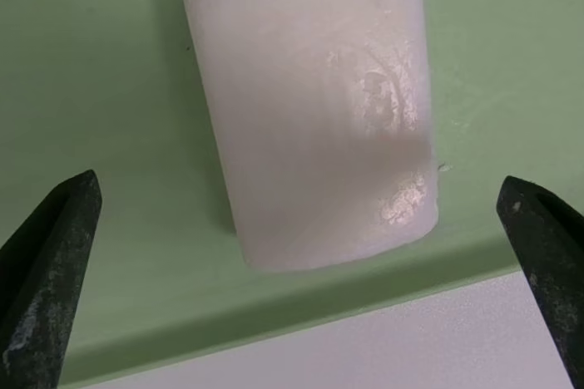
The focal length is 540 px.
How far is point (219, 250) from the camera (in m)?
0.182
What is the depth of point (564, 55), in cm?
16.6
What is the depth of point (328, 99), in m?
0.139
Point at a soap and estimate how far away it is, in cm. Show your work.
Position in the image: (308, 12)
Edge pixels: (213, 127), (429, 82)
Span in pixels = √((429 − 213)² + (127 − 82)²) = 221 px
True span ≈ 5.8 cm
Distance = focal length × true span / span in pixels = 540 × 5.8 / 221 = 14.2 cm
